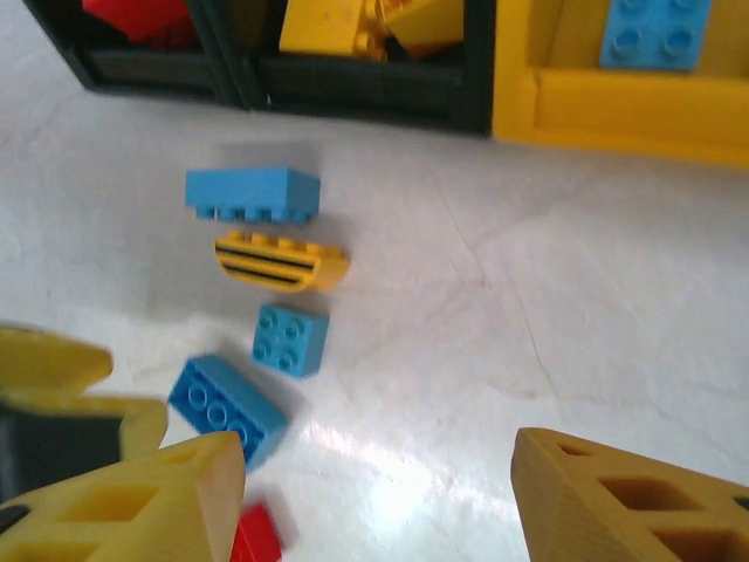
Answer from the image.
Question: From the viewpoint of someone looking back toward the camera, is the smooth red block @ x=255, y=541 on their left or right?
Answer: right

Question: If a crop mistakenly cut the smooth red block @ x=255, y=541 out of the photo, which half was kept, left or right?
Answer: right

